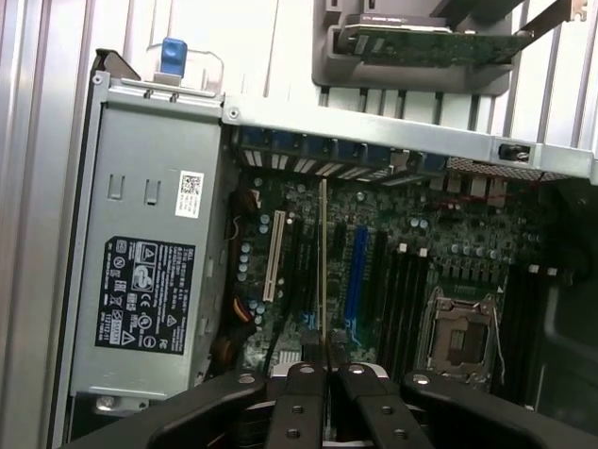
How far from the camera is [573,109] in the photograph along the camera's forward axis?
0.40 m

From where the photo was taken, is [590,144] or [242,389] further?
[590,144]

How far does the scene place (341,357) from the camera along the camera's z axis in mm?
128

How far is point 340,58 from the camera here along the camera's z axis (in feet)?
1.10

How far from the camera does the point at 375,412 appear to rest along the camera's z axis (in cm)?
8.3

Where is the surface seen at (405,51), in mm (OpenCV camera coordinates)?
(95, -156, 334)

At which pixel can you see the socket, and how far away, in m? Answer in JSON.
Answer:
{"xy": [456, 333], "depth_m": 0.373}

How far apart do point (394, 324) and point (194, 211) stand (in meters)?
0.24

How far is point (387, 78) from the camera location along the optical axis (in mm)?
378

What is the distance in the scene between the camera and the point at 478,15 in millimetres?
379

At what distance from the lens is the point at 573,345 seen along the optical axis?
0.35 m

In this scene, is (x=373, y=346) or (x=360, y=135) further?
(x=373, y=346)

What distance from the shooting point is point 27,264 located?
0.35 meters

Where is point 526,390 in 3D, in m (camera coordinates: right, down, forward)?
(0.237, 0.173, 0.380)

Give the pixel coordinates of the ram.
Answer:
(323, 262)

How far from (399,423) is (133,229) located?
7.00 inches

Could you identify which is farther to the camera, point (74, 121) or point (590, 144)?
point (590, 144)

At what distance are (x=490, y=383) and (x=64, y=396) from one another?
1.237 feet

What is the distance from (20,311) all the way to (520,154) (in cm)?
43.4
